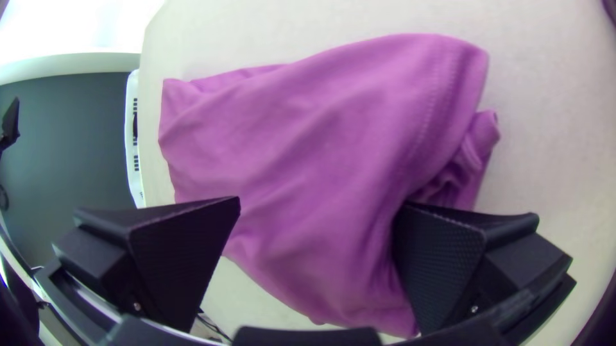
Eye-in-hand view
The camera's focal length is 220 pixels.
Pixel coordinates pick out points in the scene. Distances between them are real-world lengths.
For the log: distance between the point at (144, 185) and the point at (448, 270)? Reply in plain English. The distance of the point at (144, 185) from the point at (448, 270) is about 71.9 centimetres.
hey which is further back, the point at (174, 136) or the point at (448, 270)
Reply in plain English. Comparing the point at (448, 270) and the point at (174, 136), the more distant object is the point at (174, 136).
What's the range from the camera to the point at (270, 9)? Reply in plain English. From where the picture was taken, the point at (270, 9) is about 15.3 centimetres away.
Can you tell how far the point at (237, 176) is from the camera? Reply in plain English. The point at (237, 176) lies at roughly 12.6 centimetres from the camera.
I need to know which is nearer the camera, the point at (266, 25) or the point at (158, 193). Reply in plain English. When the point at (266, 25) and the point at (158, 193) are compared by distance to the camera, the closer is the point at (266, 25).
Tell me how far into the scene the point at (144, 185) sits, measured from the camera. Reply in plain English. Measured from the camera, the point at (144, 185) is 52.3 centimetres away.
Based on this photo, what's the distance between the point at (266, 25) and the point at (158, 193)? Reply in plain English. The distance separating the point at (266, 25) and the point at (158, 193) is roughly 44.8 centimetres.
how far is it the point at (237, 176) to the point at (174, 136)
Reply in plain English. The vector from the point at (237, 176) to the point at (174, 136) has a length of 8.4 centimetres.
